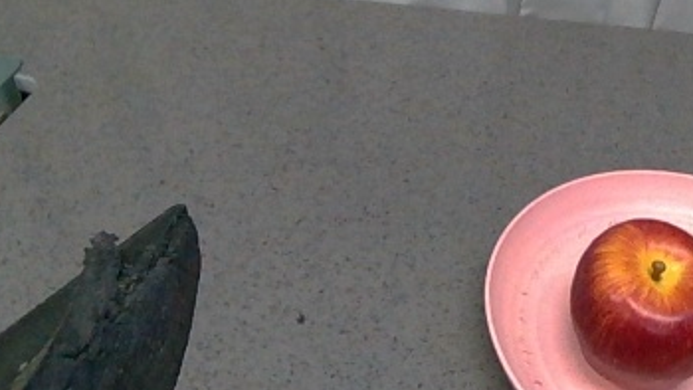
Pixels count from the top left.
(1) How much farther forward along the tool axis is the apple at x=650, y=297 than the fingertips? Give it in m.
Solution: The apple at x=650, y=297 lies ahead of the gripper tips, along the gripper axis, by 0.198 metres.
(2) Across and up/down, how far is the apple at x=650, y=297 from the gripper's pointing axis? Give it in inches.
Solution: In the gripper's own frame, pointing the fingers straight at the apple at x=650, y=297 calls for a shift of 3.4 inches right and 8.2 inches down.
